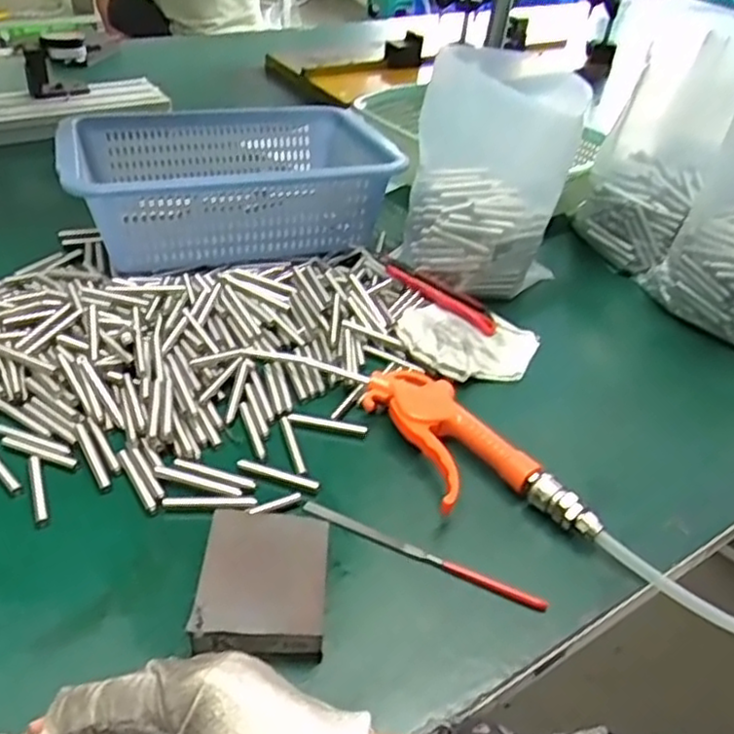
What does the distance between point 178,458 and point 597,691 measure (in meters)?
1.121

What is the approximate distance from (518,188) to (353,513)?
35.9 centimetres

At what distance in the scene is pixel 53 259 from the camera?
2.251 feet

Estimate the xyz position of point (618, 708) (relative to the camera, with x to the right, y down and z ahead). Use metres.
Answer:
(0.465, 0.631, 1.321)

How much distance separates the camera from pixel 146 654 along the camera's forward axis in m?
0.378

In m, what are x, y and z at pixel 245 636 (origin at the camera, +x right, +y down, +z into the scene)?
(-0.062, 0.139, 0.368)

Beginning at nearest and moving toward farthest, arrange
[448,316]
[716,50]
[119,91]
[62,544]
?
[62,544] → [448,316] → [716,50] → [119,91]

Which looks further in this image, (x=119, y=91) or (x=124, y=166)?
(x=119, y=91)

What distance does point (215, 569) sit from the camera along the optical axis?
39.2 centimetres

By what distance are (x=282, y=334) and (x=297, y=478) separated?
0.547 ft

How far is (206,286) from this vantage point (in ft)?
2.066

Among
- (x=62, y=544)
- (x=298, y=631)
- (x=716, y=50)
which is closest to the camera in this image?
(x=298, y=631)

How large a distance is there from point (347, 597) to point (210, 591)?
0.257ft

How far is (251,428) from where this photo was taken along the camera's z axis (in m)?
0.518

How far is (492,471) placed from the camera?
500 mm

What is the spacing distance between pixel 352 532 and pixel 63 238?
461mm

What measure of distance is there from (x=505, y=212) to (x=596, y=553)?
303mm

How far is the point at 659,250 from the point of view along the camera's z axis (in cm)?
73.0

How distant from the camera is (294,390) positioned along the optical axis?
1.826ft

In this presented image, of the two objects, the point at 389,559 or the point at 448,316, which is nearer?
the point at 389,559

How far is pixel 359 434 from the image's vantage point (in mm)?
524

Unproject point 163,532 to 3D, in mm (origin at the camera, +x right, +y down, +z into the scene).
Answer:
(-126, 102, 440)

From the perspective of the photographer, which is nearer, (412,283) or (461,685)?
(461,685)
